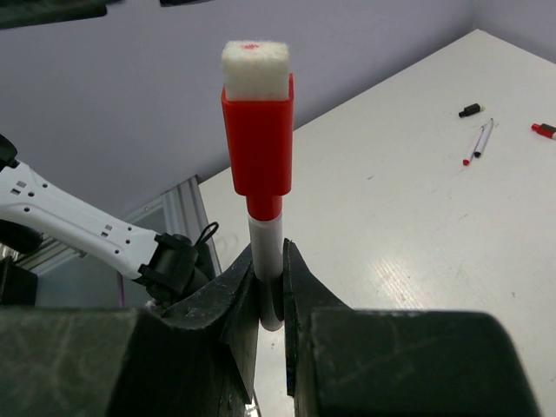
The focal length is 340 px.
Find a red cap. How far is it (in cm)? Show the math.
Location: (259, 126)
Edges: (228, 147), (291, 147)
Apparent span = 291 − 228 = 63 px
True span ≈ 1.3 cm
Distance = focal length × true span / apparent span = 340 × 1.3 / 63 = 7.0 cm
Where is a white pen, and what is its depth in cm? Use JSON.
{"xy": [487, 128], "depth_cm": 57.2}
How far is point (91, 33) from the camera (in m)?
0.528
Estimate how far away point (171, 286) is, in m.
0.471
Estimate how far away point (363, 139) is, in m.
0.664
